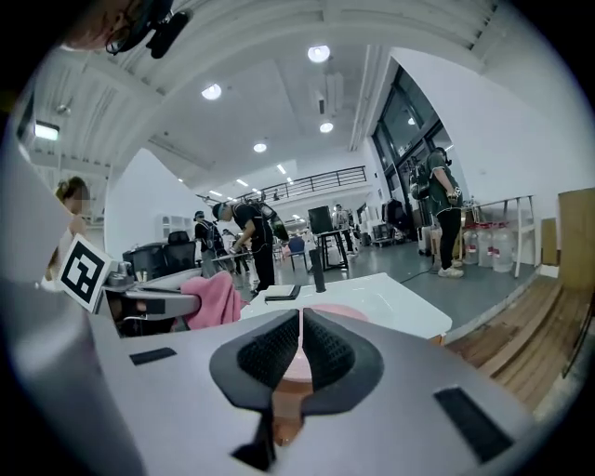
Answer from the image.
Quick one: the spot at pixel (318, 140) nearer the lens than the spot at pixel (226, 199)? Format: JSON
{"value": true}
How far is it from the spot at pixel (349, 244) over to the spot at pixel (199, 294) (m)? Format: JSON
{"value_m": 4.27}
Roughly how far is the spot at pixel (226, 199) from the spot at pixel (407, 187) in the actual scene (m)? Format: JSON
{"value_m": 7.65}
